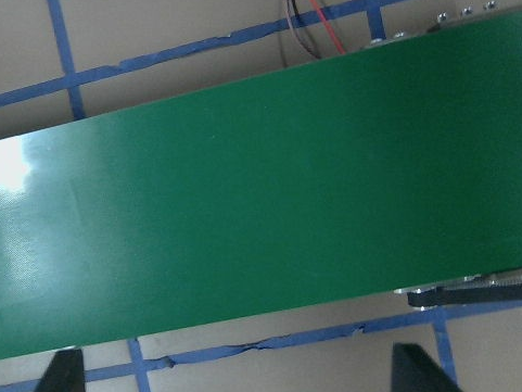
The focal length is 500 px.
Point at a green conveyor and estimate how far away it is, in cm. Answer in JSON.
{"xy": [377, 169], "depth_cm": 27.7}
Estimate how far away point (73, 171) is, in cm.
29.9
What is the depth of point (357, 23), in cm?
32.0
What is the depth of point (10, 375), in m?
0.390
